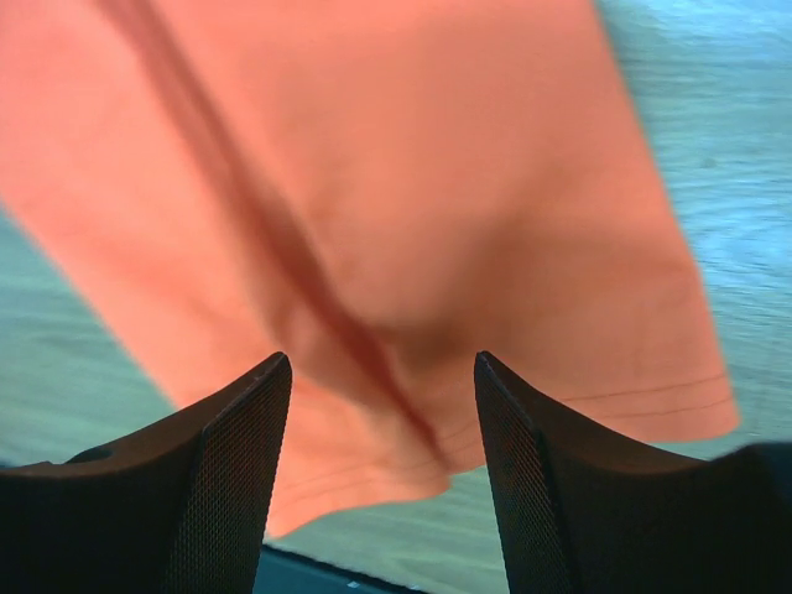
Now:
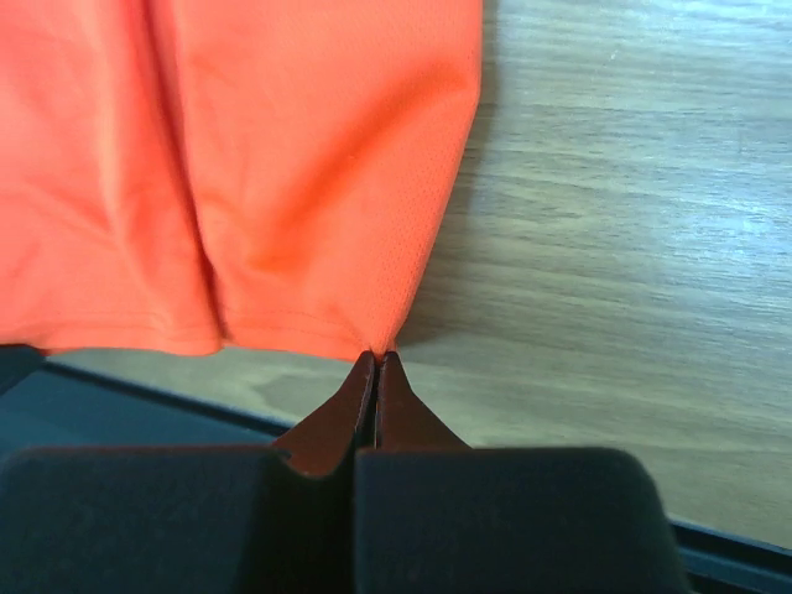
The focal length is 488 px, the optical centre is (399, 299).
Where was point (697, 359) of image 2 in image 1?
hidden
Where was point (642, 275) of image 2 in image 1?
hidden
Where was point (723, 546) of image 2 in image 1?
out of view
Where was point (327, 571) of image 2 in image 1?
on the gripper
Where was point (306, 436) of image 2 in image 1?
on the gripper
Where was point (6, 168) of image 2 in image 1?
out of view
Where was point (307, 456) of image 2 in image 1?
on the gripper
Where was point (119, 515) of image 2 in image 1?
on the gripper
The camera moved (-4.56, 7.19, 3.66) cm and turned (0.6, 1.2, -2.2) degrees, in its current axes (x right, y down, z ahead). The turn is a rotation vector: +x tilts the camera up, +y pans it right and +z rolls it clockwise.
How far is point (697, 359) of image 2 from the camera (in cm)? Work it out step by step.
Match in image 1: hidden, so can't triangulate
Depth by eye ≈ 15.6 cm
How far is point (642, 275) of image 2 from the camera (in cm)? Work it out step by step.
Match in image 1: hidden, so can't triangulate
Depth by eye ≈ 15.2 cm
